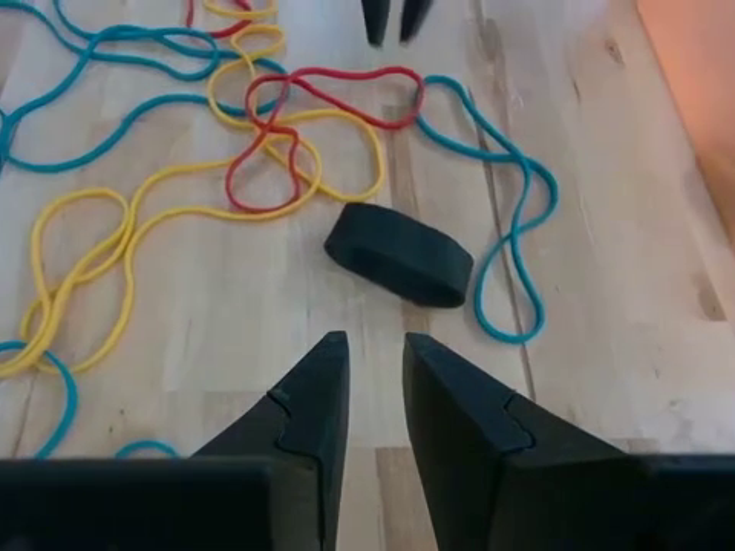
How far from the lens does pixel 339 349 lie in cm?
9.4

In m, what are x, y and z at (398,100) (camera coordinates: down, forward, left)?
(-0.084, 0.241, -0.015)

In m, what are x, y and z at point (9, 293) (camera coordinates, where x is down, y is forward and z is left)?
(0.007, 0.178, 0.134)

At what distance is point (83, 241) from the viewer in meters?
0.190

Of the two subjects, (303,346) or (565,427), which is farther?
(303,346)

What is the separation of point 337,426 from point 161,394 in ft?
0.402

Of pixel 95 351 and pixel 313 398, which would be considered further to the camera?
pixel 95 351

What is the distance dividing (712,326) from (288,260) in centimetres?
17.0

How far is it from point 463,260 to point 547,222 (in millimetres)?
54

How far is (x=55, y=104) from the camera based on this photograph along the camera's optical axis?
21.8 centimetres

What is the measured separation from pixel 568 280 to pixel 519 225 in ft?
0.099

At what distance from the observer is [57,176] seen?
0.202 meters

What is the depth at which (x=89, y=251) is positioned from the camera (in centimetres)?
18.7

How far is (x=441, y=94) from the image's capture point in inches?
9.65

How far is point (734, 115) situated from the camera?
0.729 feet

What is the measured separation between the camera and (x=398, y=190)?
0.217m

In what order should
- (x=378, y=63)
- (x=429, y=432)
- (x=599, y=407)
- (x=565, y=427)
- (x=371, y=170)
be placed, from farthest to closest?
(x=378, y=63)
(x=371, y=170)
(x=599, y=407)
(x=429, y=432)
(x=565, y=427)

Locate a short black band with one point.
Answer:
(398, 254)
